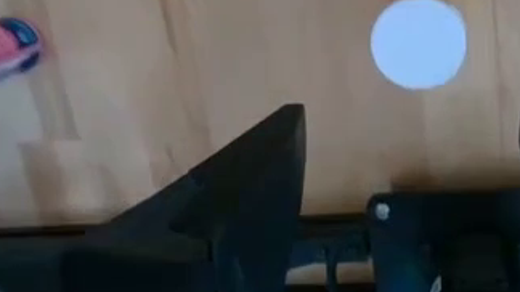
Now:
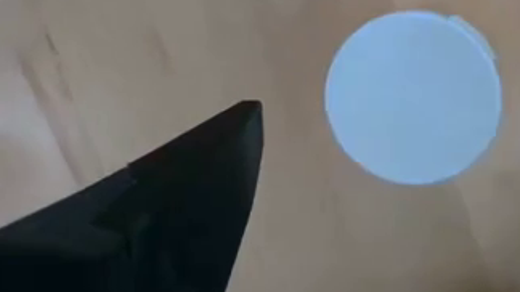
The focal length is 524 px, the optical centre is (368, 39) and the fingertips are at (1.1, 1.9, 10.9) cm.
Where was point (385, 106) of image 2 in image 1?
[405, 50]
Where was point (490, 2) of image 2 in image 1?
out of view
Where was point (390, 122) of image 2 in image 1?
[405, 58]
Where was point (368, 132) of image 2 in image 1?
[393, 61]
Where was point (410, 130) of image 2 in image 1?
[414, 63]
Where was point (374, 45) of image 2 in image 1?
[406, 16]
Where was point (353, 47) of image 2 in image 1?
[392, 17]
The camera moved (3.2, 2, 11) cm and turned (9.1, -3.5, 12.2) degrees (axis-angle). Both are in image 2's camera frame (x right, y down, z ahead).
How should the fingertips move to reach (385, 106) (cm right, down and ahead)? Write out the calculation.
Match in image 1: (405, 50)
Lens distortion: small
With the camera's turn undone = (405, 50) rotated by (-9.1, 3.5, -12.2) degrees = (448, 122)
Shift in x = 448 - 385 = 63 px
Pixels from centre = 448 - 368 = 80 px
Depth = (focal length · move right - pixels from centre · move ahead) / shift = (524 · 3.2 - 80 · 11) / 63 = (1676.8 - 880) / 63 = 796.8 / 63 = 12.6 cm
Right of the camera = (x - centre x) · depth / focal length = (385 - 368) · 12.6 / 524 = 0.4 cm
Down from the camera = (y - centre y) · depth / focal length = (106 - 39) · 12.6 / 524 = 1.6 cm
Offset = (right, down, depth) - fingertips = (0.4, 1.6, 12.6) - (1.1, 1.9, 10.9) = (-0.7, -0.3, 1.7) cm
Would the fingertips close on that exact spot? no
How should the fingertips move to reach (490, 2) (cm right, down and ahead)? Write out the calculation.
Match in image 1: out of view, so can't triangulate
Depth by eye ≈ 19.6 cm
Right of the camera = (x - centre x) · depth / focal length = (490 - 368) · 19.6 / 524 = 4.6 cm
Down from the camera = (y - centre y) · depth / focal length = (2 - 39) · 19.6 / 524 = -1.4 cm
Offset = (right, down, depth) - fingertips = (4.6, -1.4, 19.6) - (1.1, 1.9, 10.9) = (3.5, -3.3, 8.7) cm
Would the fingertips close on that exact spot? no
